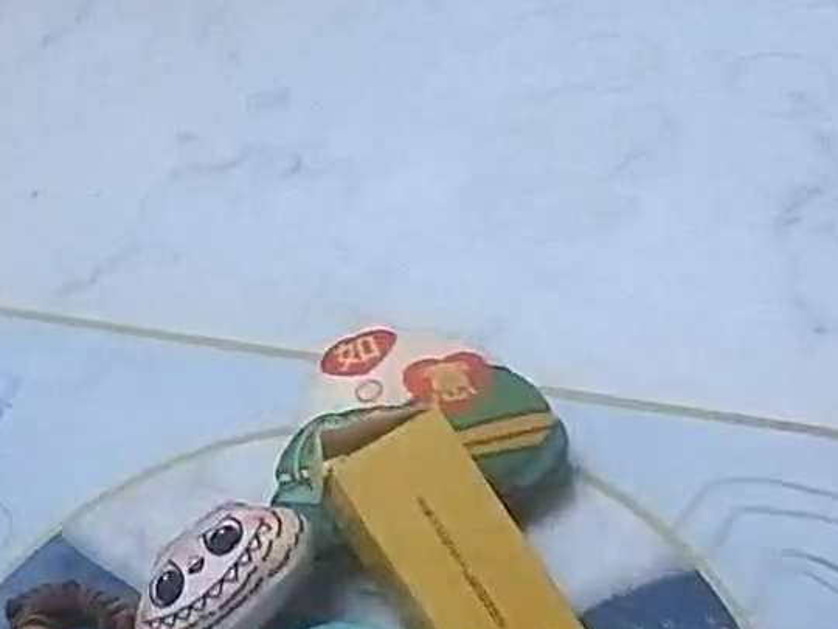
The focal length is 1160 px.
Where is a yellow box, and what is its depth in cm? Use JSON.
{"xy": [416, 510], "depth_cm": 26.9}
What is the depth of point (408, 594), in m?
0.265
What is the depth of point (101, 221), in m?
0.434
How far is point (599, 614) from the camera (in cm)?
30.8
